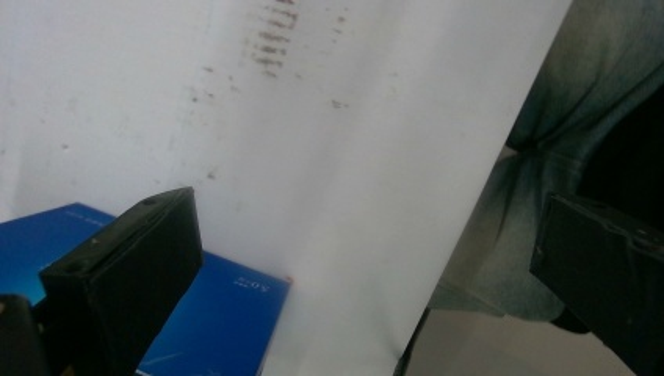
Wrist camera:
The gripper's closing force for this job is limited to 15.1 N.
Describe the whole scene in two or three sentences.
A pale, scuffed surface fills most of the view, with a flat blue box-like item at the lower left. Dark gripper jaws reach in from the left and right edges. Part of a person in faded, denim-like clothing shows on the right.
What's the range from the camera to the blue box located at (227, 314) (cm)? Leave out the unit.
28.5
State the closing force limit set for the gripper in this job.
The closing force limit is 15.1 N.
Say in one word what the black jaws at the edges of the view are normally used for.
Gripping
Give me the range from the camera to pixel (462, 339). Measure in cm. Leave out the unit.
103.0
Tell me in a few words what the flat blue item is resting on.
The white, scuffed surface
